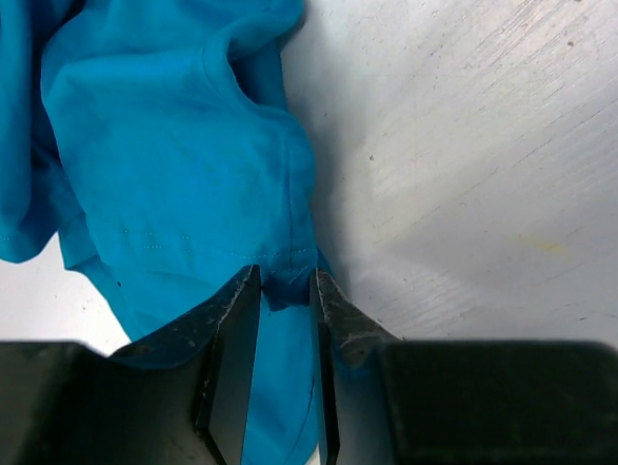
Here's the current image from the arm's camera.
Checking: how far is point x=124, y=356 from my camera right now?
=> Around 0.071 m
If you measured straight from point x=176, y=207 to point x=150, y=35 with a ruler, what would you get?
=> Around 0.070 m
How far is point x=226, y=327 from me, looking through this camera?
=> Around 0.093 m
